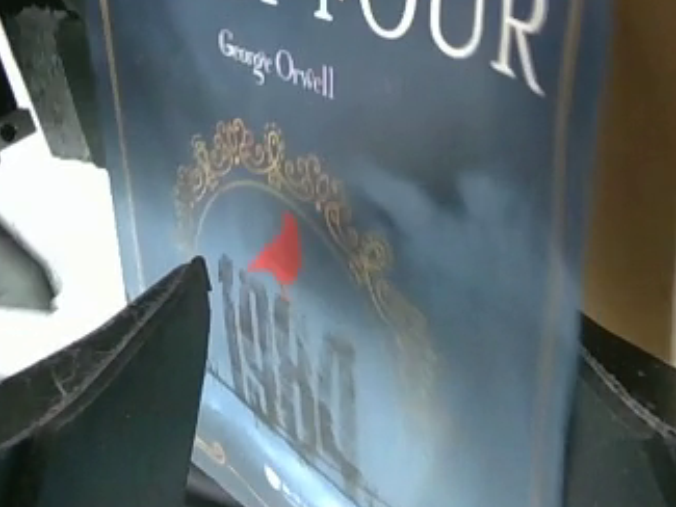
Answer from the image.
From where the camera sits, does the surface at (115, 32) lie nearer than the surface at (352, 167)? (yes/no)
no
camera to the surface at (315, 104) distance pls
12.7cm
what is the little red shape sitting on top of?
dark gray vertical strokes
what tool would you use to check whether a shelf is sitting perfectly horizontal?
a spirit level
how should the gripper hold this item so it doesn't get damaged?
grip it gently but firmly by its sides so the cover doesn't bend or crease.
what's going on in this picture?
a close-up of a blue george orwell book with a red bird and gold scrollwork on its cover, with dark gripper fingers on either side.
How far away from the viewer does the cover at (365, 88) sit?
11.7cm
